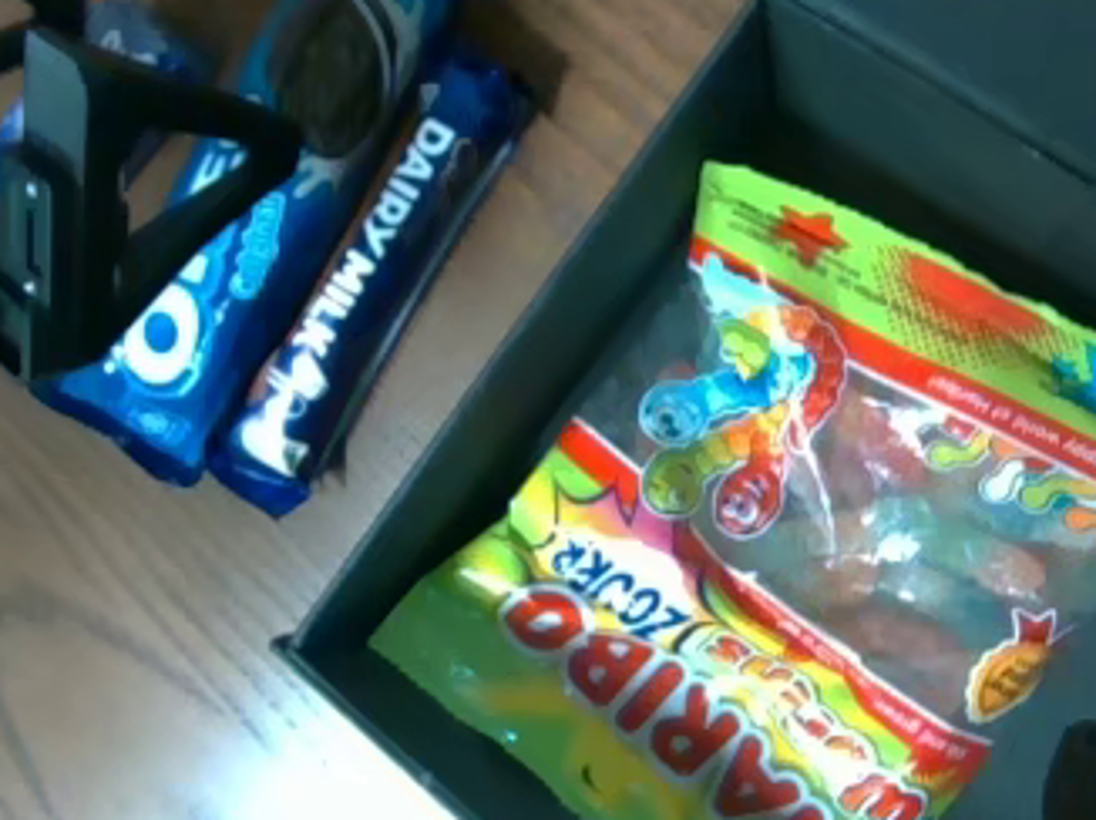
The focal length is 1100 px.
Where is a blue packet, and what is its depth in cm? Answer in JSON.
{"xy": [280, 441], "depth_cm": 31.2}
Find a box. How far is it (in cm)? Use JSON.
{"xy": [1003, 65], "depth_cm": 21.0}
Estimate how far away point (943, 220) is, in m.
0.264
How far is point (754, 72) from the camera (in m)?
0.248
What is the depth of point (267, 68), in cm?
30.0
